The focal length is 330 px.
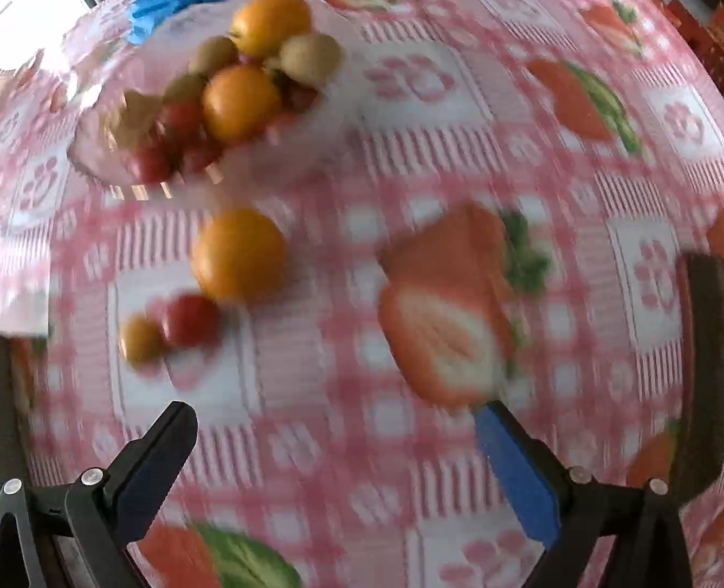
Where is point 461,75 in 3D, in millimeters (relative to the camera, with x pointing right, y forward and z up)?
(63, 164, 132)

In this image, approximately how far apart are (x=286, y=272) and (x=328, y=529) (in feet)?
0.376

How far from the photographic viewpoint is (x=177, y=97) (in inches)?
4.92

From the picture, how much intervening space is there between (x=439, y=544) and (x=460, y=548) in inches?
0.44

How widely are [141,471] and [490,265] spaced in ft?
0.489

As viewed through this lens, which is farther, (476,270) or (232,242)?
(476,270)

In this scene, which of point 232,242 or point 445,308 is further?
point 445,308

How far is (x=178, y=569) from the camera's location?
0.110 metres

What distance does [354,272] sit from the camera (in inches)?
5.51

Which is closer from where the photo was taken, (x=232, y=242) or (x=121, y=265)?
(x=232, y=242)

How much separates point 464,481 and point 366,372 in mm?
66

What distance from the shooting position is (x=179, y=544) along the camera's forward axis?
0.113 m

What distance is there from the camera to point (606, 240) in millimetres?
146

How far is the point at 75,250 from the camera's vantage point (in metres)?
0.141

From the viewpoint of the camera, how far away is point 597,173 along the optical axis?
155 mm

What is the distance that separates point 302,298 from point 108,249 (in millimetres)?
115

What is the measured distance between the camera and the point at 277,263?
0.128 m

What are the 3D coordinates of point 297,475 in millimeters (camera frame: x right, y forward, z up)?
(-26, 124, -76)

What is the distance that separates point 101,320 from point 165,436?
10.0 centimetres

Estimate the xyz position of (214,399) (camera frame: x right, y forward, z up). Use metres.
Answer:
(-0.063, 0.129, -0.045)

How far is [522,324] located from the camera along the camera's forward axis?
13.7 cm
